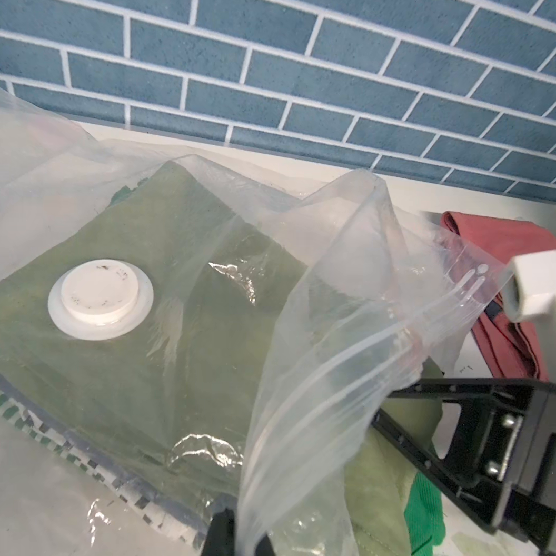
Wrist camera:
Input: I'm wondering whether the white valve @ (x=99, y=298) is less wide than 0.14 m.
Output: Yes
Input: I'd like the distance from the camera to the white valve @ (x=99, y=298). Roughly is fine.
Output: It's 0.22 m away.
